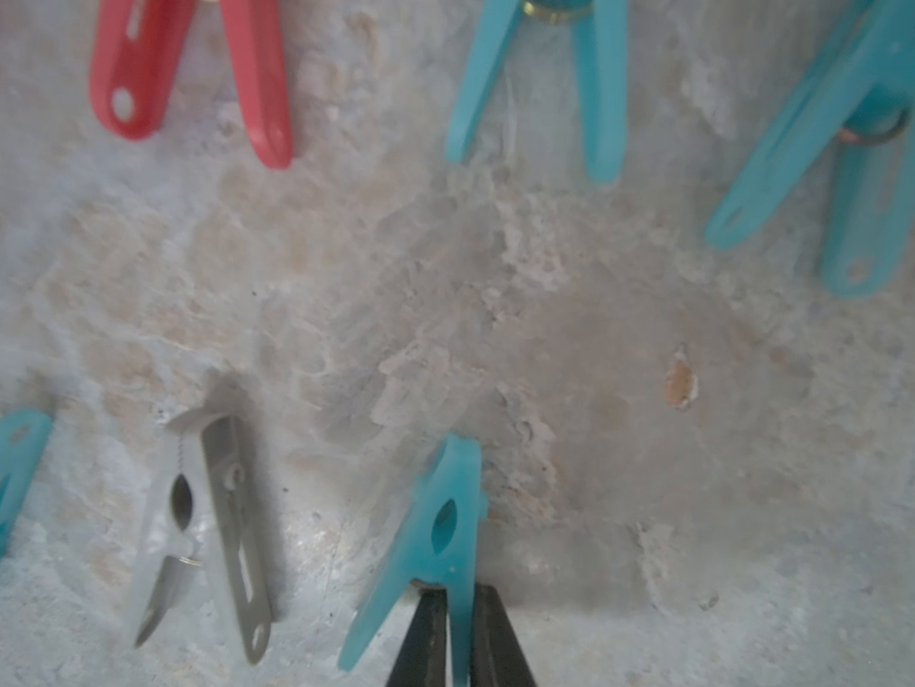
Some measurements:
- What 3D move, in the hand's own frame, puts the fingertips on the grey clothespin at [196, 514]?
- 5.5 centimetres to the left, 2.7 centimetres up, 0.2 centimetres back
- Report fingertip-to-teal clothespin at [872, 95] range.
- 12.0 centimetres
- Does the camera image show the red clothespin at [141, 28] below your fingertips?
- no
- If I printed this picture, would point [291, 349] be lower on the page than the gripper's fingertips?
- no
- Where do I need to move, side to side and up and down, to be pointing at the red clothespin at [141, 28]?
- 5.3 centimetres to the left, 10.6 centimetres up
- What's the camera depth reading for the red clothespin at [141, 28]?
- 6.6 centimetres
